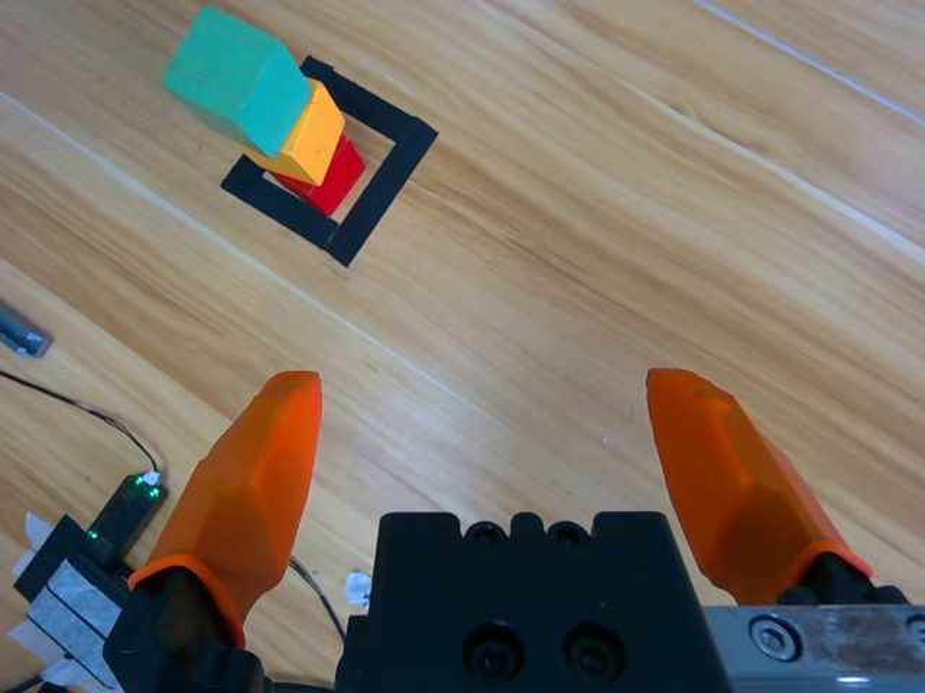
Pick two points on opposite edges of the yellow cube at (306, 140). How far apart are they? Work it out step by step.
Real size ≈ 4.7 cm
Edges: (276, 172), (337, 108)
Apparent size = √((337 - 276)² + (172 - 108)²) = 88 px
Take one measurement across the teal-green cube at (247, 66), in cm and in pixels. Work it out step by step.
Real size ≈ 4.6 cm
Edges: (214, 127), (266, 34)
Apparent size = √((266 - 214)² + (127 - 34)²) = 107 px
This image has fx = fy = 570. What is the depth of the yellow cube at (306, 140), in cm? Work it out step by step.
Distance = focal length · real size / apparent size = 570 · 4.7 / 88 = 30.4 cm
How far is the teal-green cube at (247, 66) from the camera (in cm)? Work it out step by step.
Distance = focal length · real size / apparent size = 570 · 4.6 / 107 = 24.5 cm
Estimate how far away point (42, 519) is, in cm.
35.4
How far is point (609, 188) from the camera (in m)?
0.341
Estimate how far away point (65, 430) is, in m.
0.358
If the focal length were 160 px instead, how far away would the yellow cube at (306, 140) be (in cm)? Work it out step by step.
Distance = focal length · real size / apparent size = 160 · 4.7 / 88 = 8.5 cm
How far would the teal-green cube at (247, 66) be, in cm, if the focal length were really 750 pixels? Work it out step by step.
Distance = focal length · real size / apparent size = 750 · 4.6 / 107 = 32.2 cm
